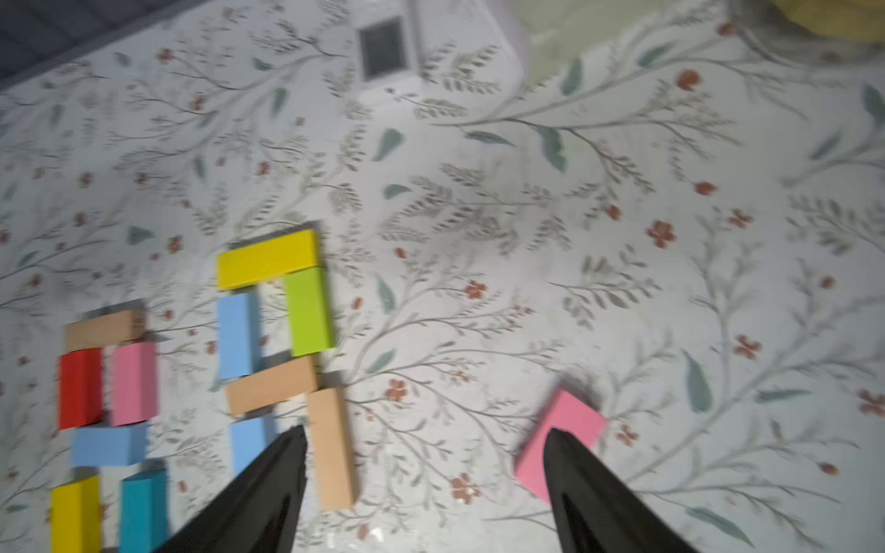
<question>Is the gripper pointing at the plain tan block at (290, 379) tightly enough, meaning within 2 inches?</question>
<answer>no</answer>
<question>Which is closer to the manipulator's fingertips, the blue block at (238, 308) or the pink block at (133, 392)?</question>
<answer>the blue block</answer>
<question>Side of the green block at (305, 283) with respect to the end effector: left or right?</question>
<answer>left</answer>
